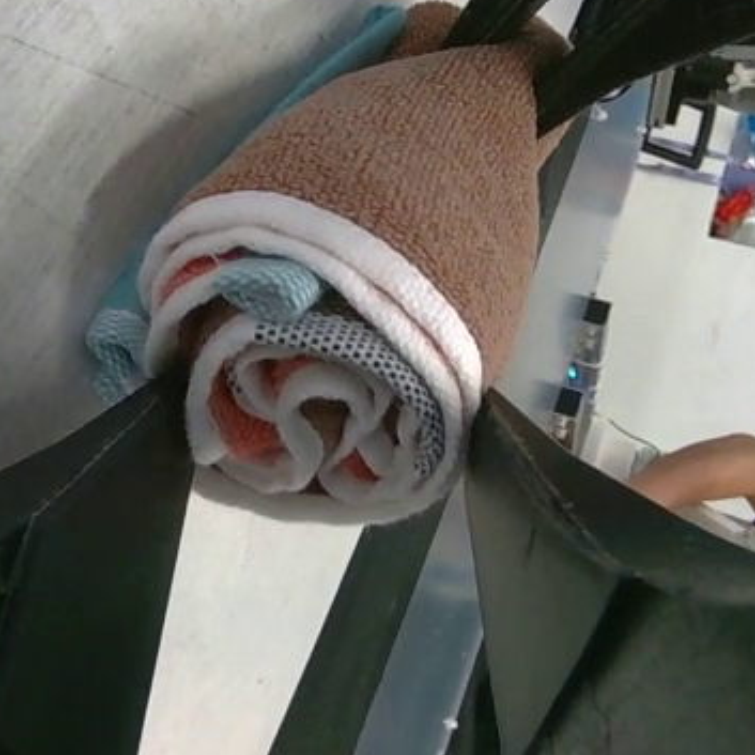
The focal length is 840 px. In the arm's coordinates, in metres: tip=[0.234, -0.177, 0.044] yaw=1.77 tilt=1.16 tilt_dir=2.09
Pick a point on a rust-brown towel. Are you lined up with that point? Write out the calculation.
Rust-brown towel: pixel (392, 185)
Going straight down, the gripper lands at: (161, 347)
Offset right in the picture ≈ 0.008 m
Offset up in the picture ≈ 0.040 m
Picture right, in the arm's axes = (cos(yaw), sin(yaw)) = (cos(1.77), sin(1.77)) = (-0.198, 0.980)
Picture up, in the arm's axes = (-sin(yaw), cos(yaw)) = (-0.980, -0.198)
Move = offset right × picture right + offset up × picture up = 0.008 × (-0.198, 0.980) + 0.040 × (-0.980, -0.198) = (-0.041, 0.000) m
Goal = tip + move = (0.234, -0.177) + (-0.041, 0.000) = (0.193, -0.177) m
Length of the move = √((-0.041)² + 0.000²) = 0.041 m
Lined up (within 0.02 m)? 0.041 ≥ 0.02, so no
